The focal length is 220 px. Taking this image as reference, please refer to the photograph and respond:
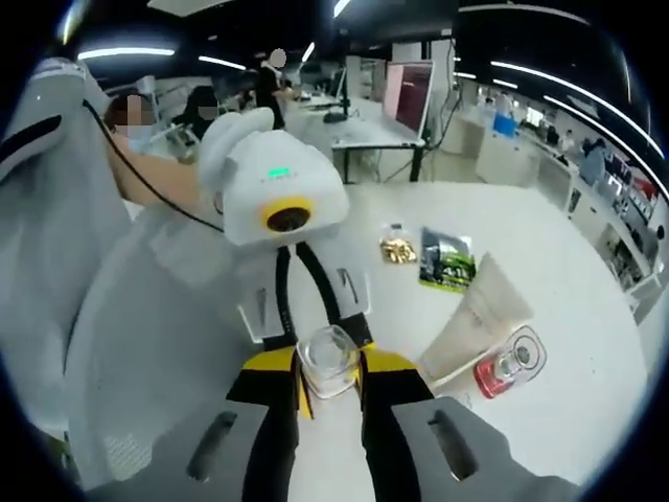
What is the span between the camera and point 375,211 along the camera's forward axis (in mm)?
506

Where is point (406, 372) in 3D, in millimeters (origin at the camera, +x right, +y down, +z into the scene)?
(30, 49, 77)

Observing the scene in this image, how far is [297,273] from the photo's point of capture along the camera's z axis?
0.374 meters

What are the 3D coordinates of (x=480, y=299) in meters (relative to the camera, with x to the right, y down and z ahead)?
(0.115, 0.036, 0.141)

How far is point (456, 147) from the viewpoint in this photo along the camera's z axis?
284.6 cm

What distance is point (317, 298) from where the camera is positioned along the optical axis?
337 mm

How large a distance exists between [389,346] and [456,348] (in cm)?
12.2

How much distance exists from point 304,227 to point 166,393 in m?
0.320

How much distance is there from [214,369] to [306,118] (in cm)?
191.0

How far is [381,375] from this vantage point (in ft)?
0.258

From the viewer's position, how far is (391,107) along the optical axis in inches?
25.18

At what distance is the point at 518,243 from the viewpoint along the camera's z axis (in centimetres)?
42.0

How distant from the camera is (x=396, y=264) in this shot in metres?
0.385

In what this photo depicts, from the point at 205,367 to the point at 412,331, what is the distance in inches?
11.80

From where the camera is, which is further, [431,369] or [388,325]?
[388,325]

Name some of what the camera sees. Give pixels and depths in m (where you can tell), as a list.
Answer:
- cream tube (476, 319): 0.144 m
- small gold packet (397, 250): 0.407 m
- green sachet (446, 258): 0.385 m
- clear cap (512, 361)
- white table (544, 241)

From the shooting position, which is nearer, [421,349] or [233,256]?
[421,349]

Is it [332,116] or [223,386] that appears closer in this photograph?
[223,386]
